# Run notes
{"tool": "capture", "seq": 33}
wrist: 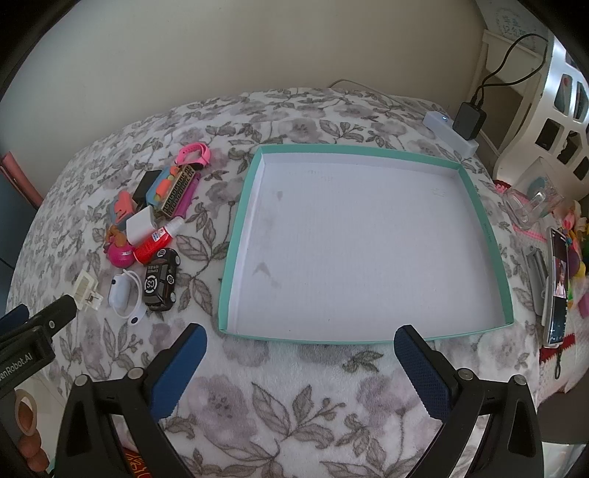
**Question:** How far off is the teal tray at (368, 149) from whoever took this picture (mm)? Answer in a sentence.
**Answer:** The photo places the teal tray at (368, 149) at a depth of 263 mm.

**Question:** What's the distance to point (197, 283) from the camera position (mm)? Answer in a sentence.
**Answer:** From where the picture was taken, point (197, 283) is about 225 mm away.

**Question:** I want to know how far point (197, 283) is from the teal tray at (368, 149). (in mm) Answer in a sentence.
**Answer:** As the crow flies, point (197, 283) to the teal tray at (368, 149) is 265 mm.

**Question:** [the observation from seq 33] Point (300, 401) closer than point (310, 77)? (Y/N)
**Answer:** Y

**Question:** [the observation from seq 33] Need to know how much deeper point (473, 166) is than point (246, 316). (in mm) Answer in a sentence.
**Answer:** Subtracting the depth of point (246, 316) from that of point (473, 166) gives 88 mm.

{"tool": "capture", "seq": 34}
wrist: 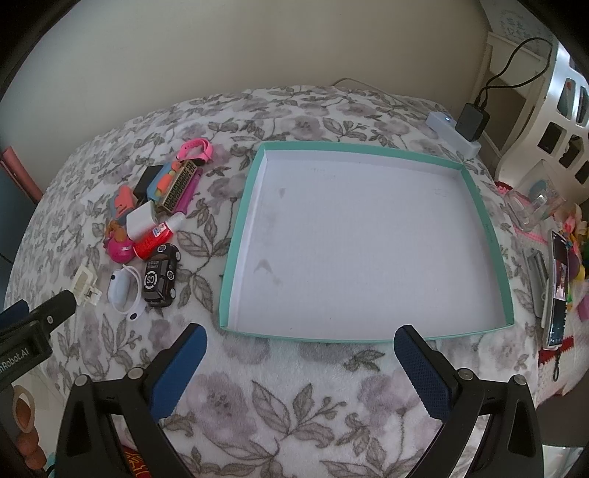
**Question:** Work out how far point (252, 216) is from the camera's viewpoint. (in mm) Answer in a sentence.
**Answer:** From the lens, point (252, 216) is about 249 mm away.

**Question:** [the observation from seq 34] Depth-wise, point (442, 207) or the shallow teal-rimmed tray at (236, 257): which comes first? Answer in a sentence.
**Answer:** For point (442, 207) versus the shallow teal-rimmed tray at (236, 257), closer to the camera is the shallow teal-rimmed tray at (236, 257).

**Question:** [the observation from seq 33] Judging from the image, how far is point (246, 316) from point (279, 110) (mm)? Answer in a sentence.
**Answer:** Measured point to point, point (246, 316) and point (279, 110) are 382 mm apart.

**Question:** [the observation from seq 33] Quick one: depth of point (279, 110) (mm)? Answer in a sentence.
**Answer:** The distance from the camera to point (279, 110) comes out to 371 mm.

